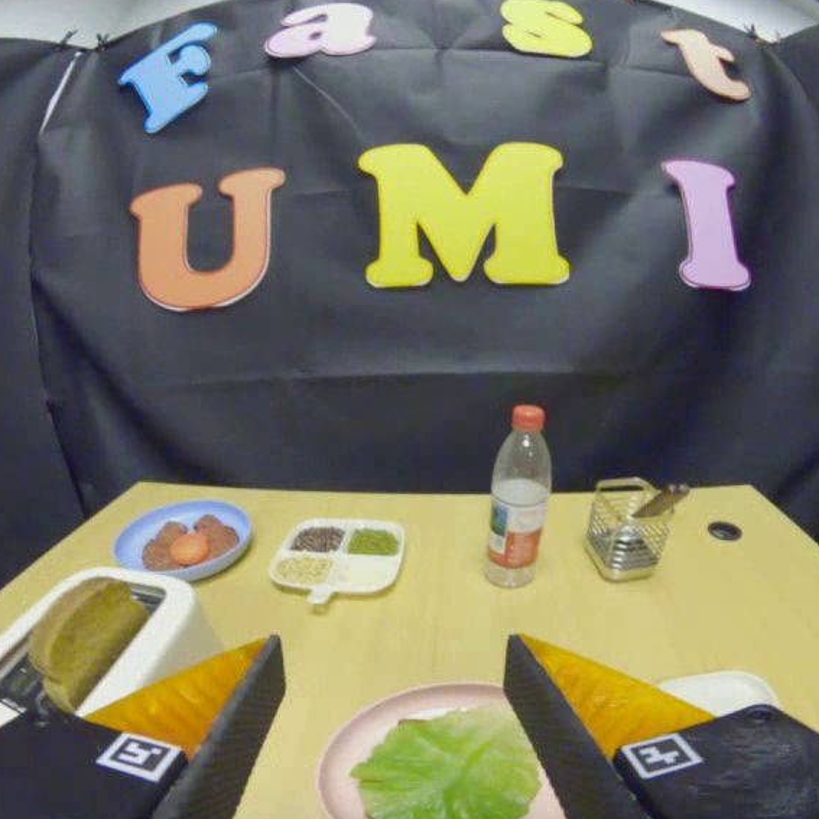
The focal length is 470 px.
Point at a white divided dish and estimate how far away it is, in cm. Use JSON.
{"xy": [337, 555], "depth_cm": 57.0}
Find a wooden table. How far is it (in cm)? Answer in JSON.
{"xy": [426, 626], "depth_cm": 45.3}
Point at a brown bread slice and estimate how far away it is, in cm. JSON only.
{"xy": [85, 634], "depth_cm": 19.1}
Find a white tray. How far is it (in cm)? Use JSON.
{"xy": [722, 689], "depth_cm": 29.4}
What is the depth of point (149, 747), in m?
0.062
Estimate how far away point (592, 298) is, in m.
0.753
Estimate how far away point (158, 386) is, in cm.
82.2
